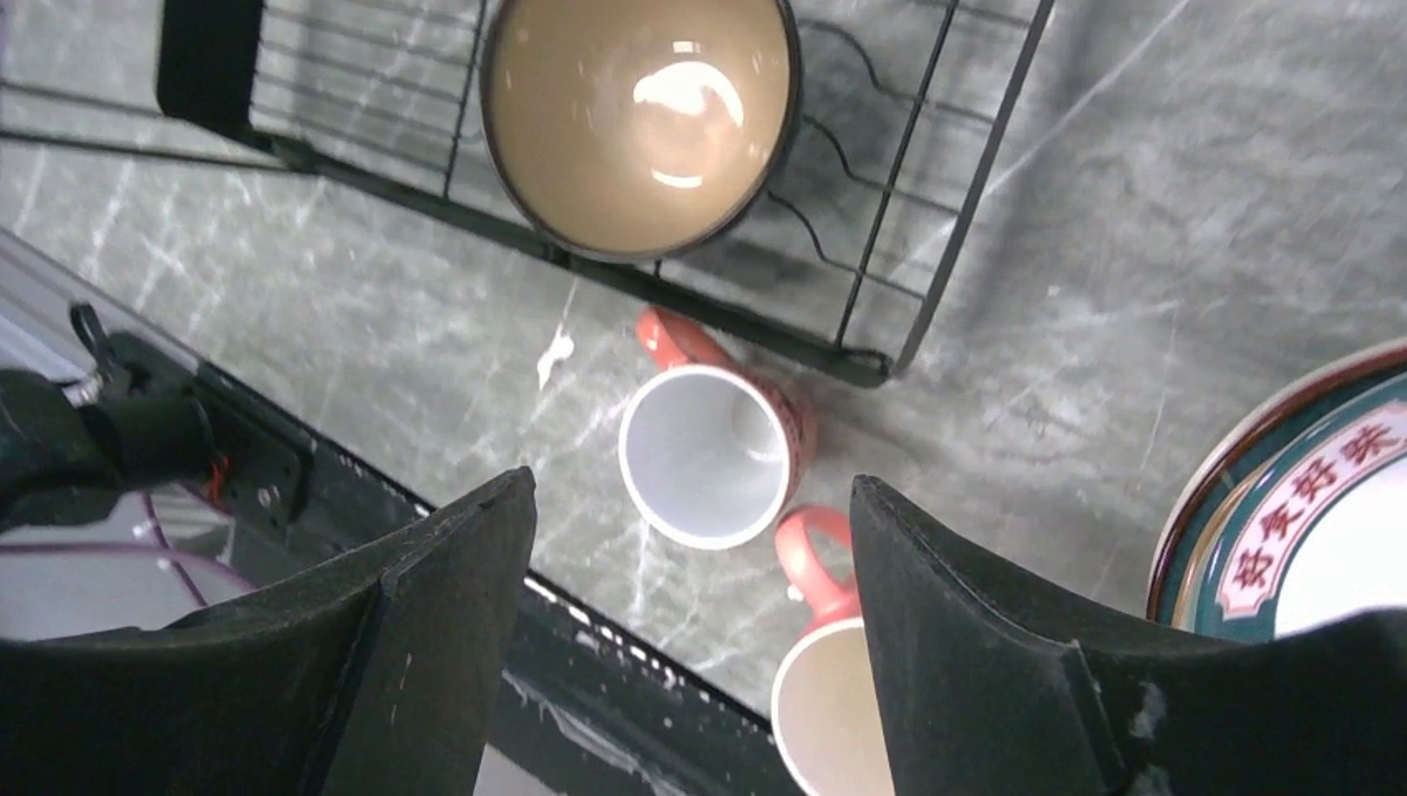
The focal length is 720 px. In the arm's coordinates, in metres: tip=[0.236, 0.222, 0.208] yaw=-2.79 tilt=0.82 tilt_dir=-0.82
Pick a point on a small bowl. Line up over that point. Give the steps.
Small bowl: pixel (637, 90)
Where the gripper would land: (870, 384)
Gap right in the picture ≈ -0.081 m
Gap up in the picture ≈ 0.120 m
Picture right, in the arm's axes = (cos(yaw), sin(yaw)) = (cos(-2.79), sin(-2.79)) = (-0.939, -0.344)
Picture up, in the arm's axes = (-sin(yaw), cos(yaw)) = (0.344, -0.939)
Move = gap right · picture right + gap up · picture up = -0.081 · (-0.939, -0.344) + 0.120 · (0.344, -0.939) = (0.117, -0.085) m
New position = tip + move = (0.236, 0.222) + (0.117, -0.085) = (0.353, 0.137) m
Length of the move = √(0.117² + (-0.085)²) = 0.145 m
Lined up before the move (within 0.02 m)? 0.145 ≥ 0.02, so no
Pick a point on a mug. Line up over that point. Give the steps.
Mug: pixel (715, 448)
Where the gripper would land: (870, 384)
Gap right in the picture ≈ -0.073 m
Gap up in the picture ≈ -0.033 m
Picture right, in the arm's axes = (cos(yaw), sin(yaw)) = (cos(-2.79), sin(-2.79)) = (-0.939, -0.344)
Picture up, in the arm's axes = (-sin(yaw), cos(yaw)) = (0.344, -0.939)
Move = gap right · picture right + gap up · picture up = -0.073 · (-0.939, -0.344) + (-0.033) · (0.344, -0.939) = (0.057, 0.056) m
New position = tip + move = (0.236, 0.222) + (0.057, 0.056) = (0.293, 0.278) m
Length of the move = √(0.057² + 0.056²) = 0.080 m
Lined up before the move (within 0.02 m)? 0.080 ≥ 0.02, so no
